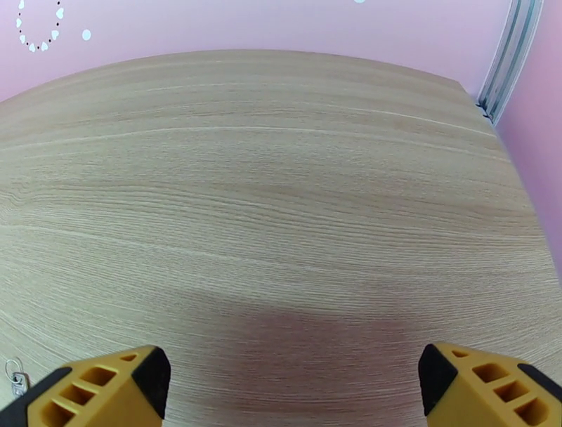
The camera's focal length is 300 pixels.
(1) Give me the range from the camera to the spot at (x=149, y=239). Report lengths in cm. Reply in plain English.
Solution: It's about 18.2 cm away.
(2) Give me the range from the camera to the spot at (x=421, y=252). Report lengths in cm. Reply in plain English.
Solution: It's about 18.7 cm away.
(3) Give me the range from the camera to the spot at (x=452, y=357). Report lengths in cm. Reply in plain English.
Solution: It's about 7.6 cm away.
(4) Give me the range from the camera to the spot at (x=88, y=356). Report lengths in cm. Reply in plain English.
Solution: It's about 13.0 cm away.
